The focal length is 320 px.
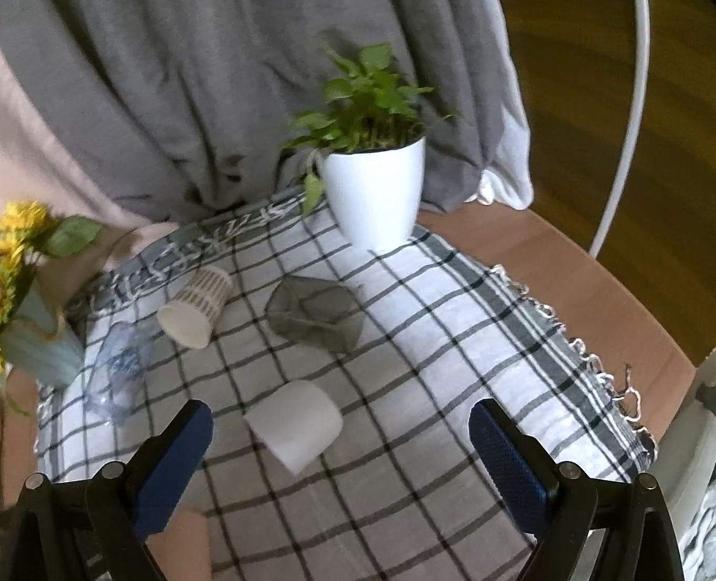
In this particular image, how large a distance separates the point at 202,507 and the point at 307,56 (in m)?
0.574

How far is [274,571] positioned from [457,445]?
201 mm

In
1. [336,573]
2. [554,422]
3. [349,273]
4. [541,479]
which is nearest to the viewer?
[541,479]

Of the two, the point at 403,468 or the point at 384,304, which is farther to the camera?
the point at 384,304

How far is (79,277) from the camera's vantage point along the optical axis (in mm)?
404

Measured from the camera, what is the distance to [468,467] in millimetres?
242

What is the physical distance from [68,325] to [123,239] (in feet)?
0.612

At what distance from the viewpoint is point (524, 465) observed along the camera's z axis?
0.068 metres

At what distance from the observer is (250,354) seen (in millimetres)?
352

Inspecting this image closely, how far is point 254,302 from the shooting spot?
40.7 cm

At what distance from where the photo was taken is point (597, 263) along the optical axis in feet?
1.312

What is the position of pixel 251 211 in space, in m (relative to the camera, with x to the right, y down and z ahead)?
(-0.176, -0.134, 0.508)

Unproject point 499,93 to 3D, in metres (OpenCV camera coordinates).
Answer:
(0.213, -0.294, 0.380)

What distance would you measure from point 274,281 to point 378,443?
10.19 inches

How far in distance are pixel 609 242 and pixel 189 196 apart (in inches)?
25.67

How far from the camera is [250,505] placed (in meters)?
0.234

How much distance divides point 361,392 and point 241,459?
138 millimetres

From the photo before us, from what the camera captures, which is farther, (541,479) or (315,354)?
(315,354)

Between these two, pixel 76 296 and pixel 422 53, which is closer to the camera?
pixel 422 53

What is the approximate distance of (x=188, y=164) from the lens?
416 mm

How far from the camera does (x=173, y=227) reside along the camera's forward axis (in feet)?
1.618

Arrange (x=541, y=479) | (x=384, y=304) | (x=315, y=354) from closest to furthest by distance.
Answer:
(x=541, y=479), (x=315, y=354), (x=384, y=304)

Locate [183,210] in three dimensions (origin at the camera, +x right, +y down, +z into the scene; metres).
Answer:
(-0.283, -0.137, 0.462)
